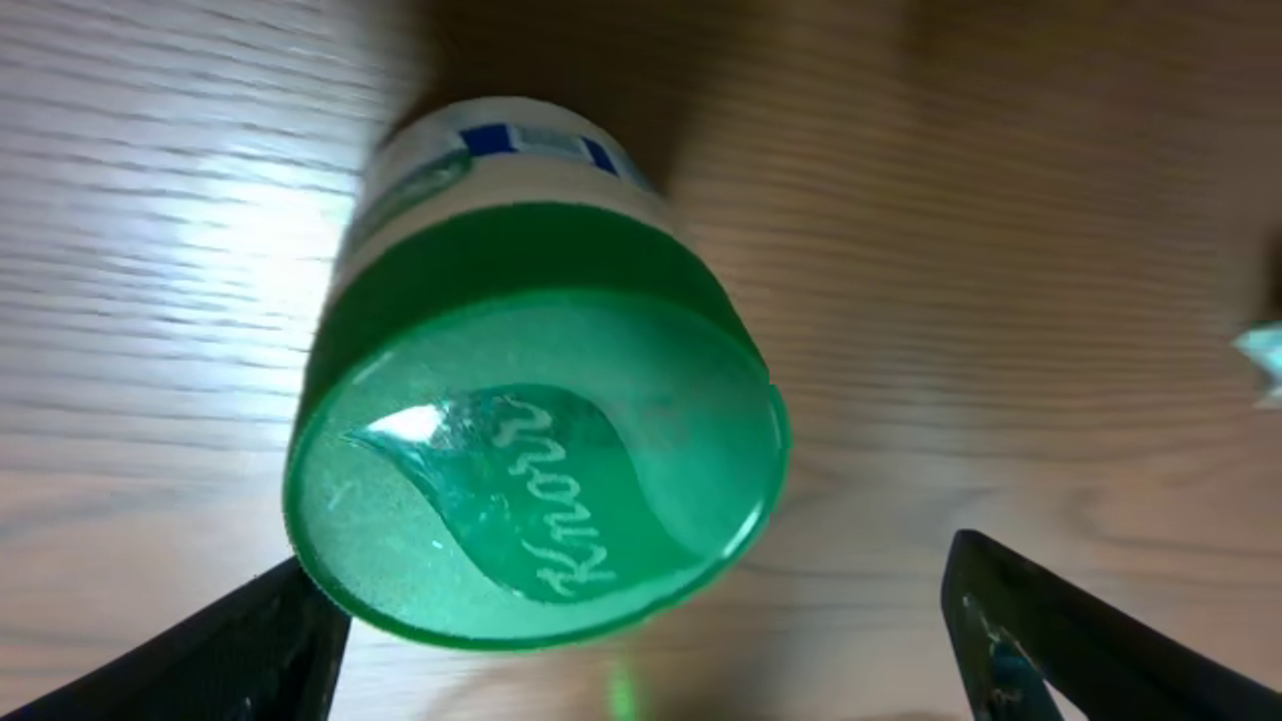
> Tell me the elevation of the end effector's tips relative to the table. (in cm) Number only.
8.7
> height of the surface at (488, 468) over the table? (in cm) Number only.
9.0
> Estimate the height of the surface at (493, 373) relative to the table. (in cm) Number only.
8.7
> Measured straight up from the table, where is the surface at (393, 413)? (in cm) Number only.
8.8
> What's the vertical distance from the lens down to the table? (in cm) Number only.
14.3
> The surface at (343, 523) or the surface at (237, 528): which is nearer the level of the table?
surface at (237, 528)
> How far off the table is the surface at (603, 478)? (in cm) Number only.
9.1
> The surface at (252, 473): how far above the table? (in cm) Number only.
0.0
